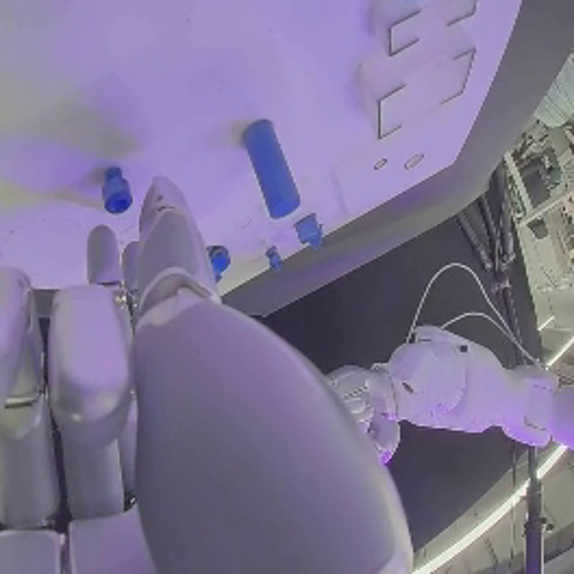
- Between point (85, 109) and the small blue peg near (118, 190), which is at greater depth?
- the small blue peg near (118, 190)
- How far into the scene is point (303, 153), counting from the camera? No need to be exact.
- approximately 20 centimeters
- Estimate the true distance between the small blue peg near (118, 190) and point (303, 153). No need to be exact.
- approximately 13 centimeters
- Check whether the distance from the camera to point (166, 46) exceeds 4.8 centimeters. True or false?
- true
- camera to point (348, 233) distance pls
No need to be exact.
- approximately 45 centimeters
